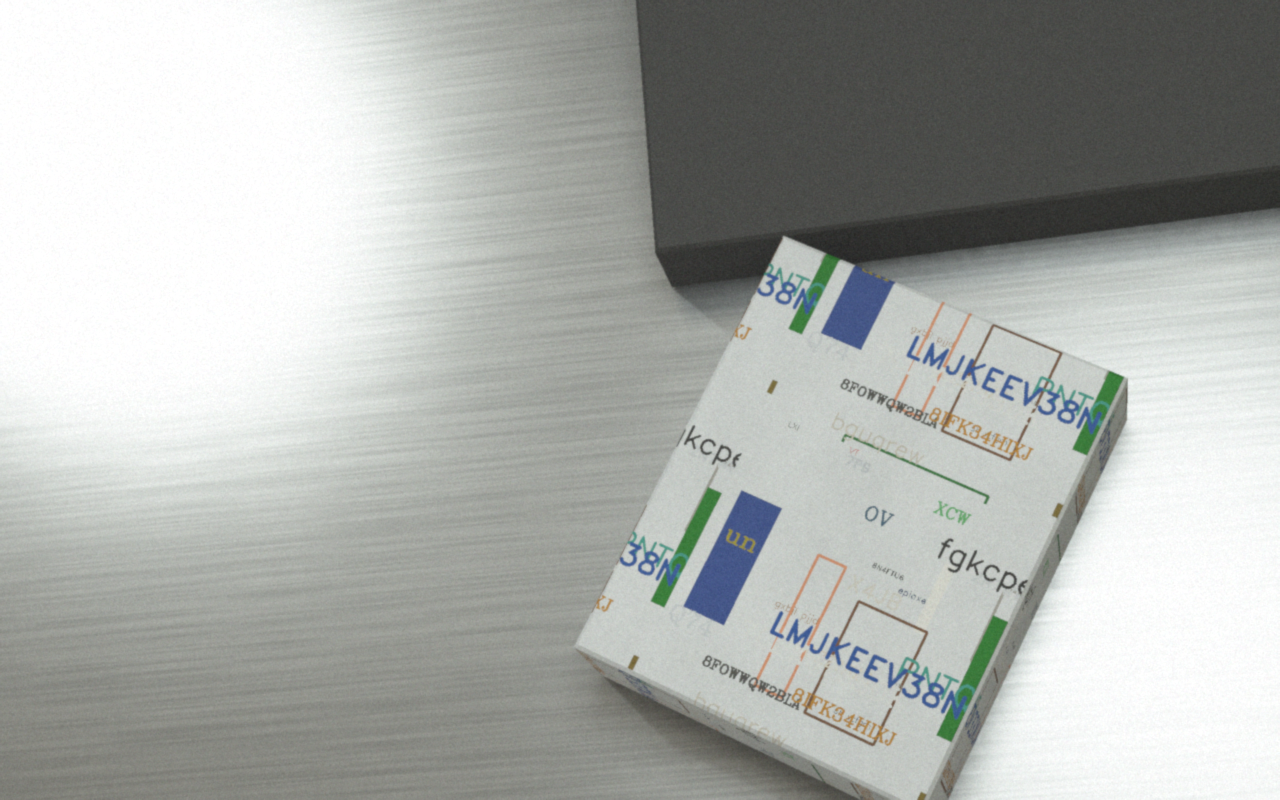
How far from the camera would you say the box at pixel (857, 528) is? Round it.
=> 0.49 metres
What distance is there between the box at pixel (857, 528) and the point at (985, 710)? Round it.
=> 0.05 metres
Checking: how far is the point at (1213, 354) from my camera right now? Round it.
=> 0.52 metres
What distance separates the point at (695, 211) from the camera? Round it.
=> 0.53 metres
